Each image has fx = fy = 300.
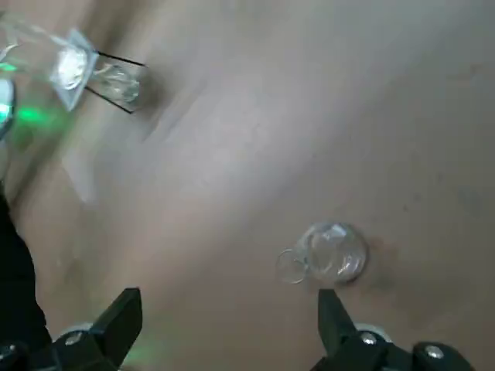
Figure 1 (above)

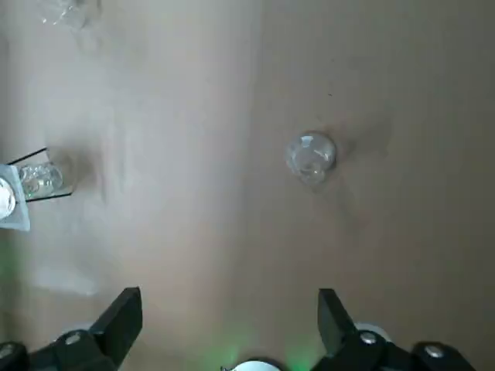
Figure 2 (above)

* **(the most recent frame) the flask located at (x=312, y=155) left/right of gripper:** Right
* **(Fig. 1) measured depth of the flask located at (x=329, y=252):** 43.1 cm
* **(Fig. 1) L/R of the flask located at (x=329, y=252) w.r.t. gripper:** Right
